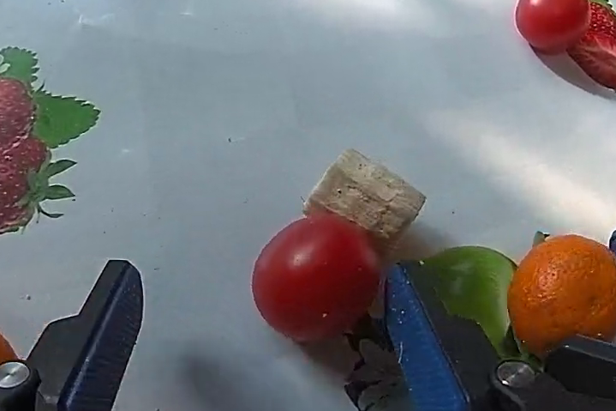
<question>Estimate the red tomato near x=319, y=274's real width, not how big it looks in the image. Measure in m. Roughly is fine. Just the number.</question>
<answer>0.03</answer>
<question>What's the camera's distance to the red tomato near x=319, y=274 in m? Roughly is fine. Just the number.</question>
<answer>0.12</answer>
